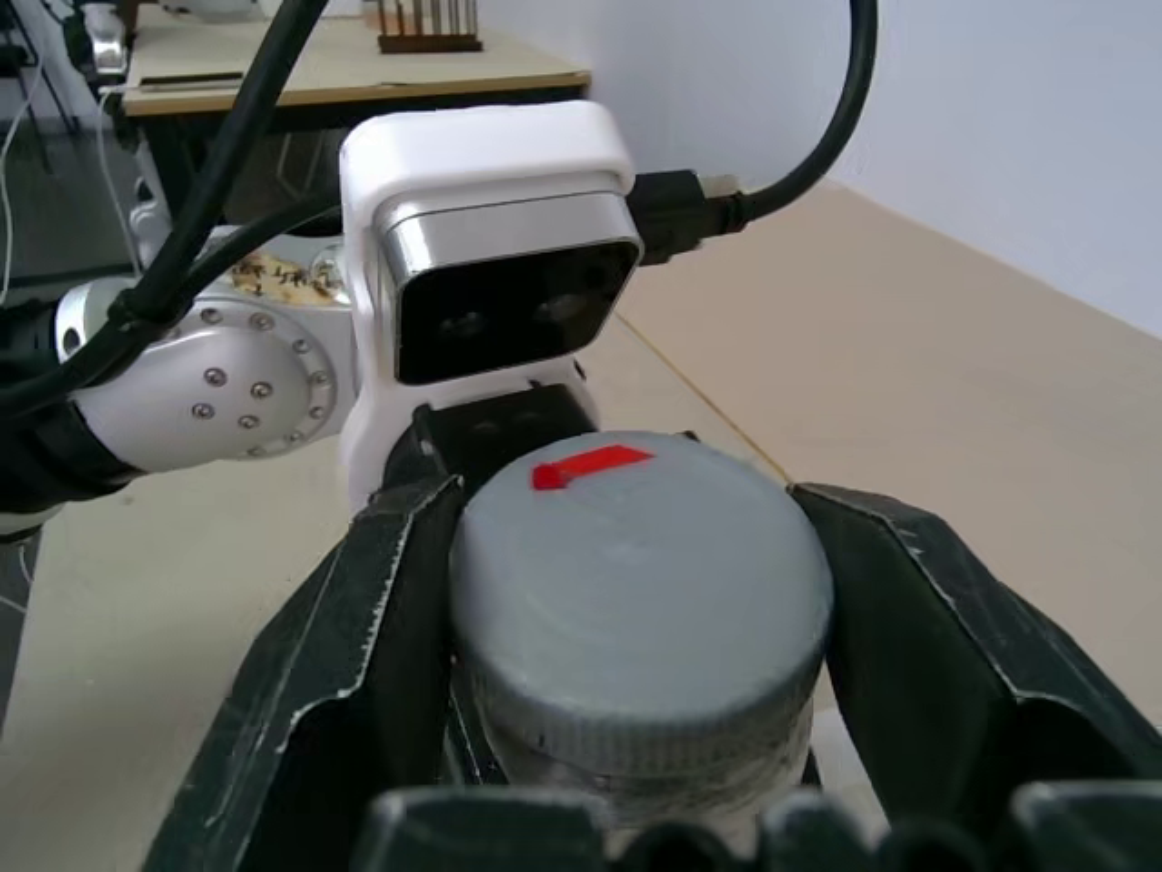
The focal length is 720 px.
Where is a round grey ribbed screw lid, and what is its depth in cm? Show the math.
Position in the image: (636, 591)
Opposite edges: (452, 604), (830, 604)
Span in pixels = 830 − 452 = 378 px
Actual span ≈ 4.3 cm
Depth = focal length × actual span ÷ span in pixels = 720 × 4.3 ÷ 378 = 8.2 cm
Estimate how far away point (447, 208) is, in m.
0.111
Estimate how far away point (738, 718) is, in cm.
7.3
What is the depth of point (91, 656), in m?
0.297
